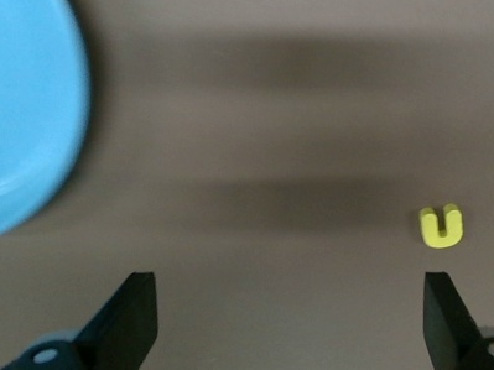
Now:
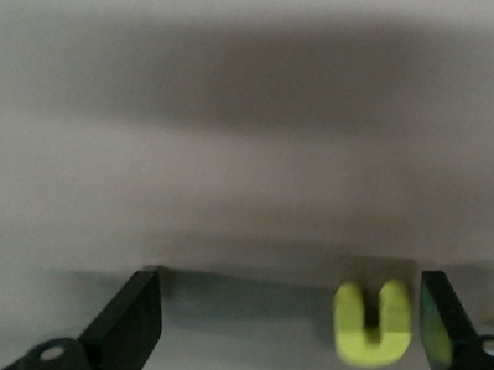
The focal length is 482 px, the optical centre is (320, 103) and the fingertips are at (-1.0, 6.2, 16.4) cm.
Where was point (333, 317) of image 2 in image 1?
[420, 224]
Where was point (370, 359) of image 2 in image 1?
[442, 243]
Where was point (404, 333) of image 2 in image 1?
[459, 228]
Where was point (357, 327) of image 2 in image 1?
[434, 229]
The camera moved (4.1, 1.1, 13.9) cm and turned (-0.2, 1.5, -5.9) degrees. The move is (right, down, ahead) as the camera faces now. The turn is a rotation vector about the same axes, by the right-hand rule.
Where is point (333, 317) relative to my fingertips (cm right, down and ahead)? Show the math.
In image 1: (420, 224)
Lens distortion: small
With the camera's turn undone = (420, 224) rotated by (0.2, -1.5, 5.9) degrees = (394, 231)
Shift in y = 231 - 317 = -86 px
Pixels from centre = 231 - 103 = 128 px
Depth = (focal length · move down - pixels from centre · move ahead) / shift = (482 · 1.1 - 128 · 13.9) / (-86) = (530.2 - 1779.2) / (-86) = -1249 / (-86) = 14.5 cm
Right of the camera = (x - centre x) · depth / focal length = (333 - 320) · 14.5 / 482 = 0.4 cm
Down from the camera = (y - centre y) · depth / focal length = (317 - 103) · 14.5 / 482 = 6.4 cm
From the fingertips = (right, down, depth) - fingertips = (0.4, 6.4, 14.5) - (-1.0, 6.2, 16.4) = (1.4, 0.2, -1.9) cm
Is that point where the fingertips would close? yes
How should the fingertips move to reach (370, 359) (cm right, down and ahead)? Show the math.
In image 1: (442, 243)
Lens distortion: small
With the camera's turn undone = (442, 243) rotated by (0.2, -1.5, 5.9) degrees = (414, 251)
Shift in y = 251 - 359 = -108 px
Pixels from centre = 251 - 103 = 148 px
Depth = (focal length · move down - pixels from centre · move ahead) / shift = (482 · 1.1 - 148 · 13.9) / (-108) = (530.2 - 2057.2) / (-108) = -1527 / (-108) = 14.1 cm
Right of the camera = (x - centre x) · depth / focal length = (370 - 320) · 14.1 / 482 = 1.5 cm
Down from the camera = (y - centre y) · depth / focal length = (359 - 103) · 14.1 / 482 = 7.5 cm
From the fingertips = (right, down, depth) - fingertips = (1.5, 7.5, 14.1) - (-1.0, 6.2, 16.4) = (2.5, 1.3, -2.3) cm
Is that point where the fingertips would close? maybe
